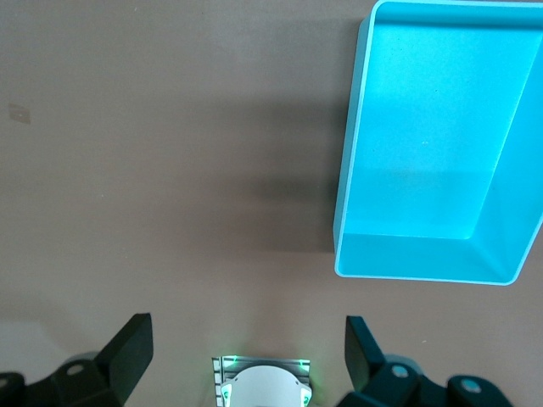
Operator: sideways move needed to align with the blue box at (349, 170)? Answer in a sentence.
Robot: To line the gripper up with the blue box at (349, 170), it needs to move 0.099 m to the right.
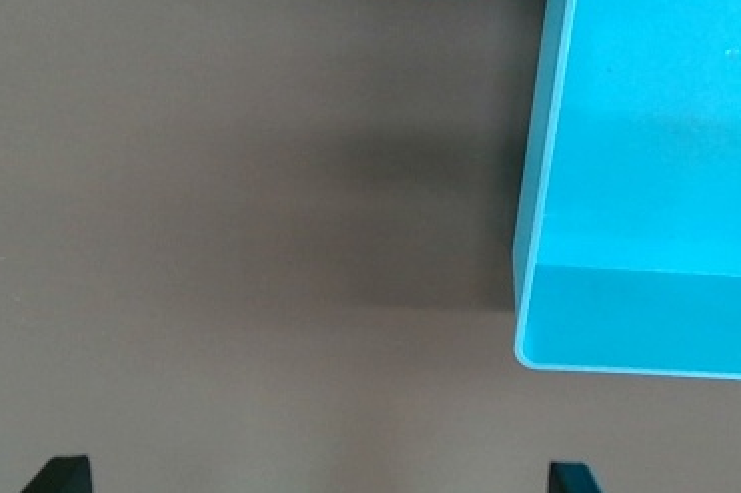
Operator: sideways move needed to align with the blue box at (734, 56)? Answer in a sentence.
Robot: To line the gripper up with the blue box at (734, 56), it needs to move 0.222 m to the right.
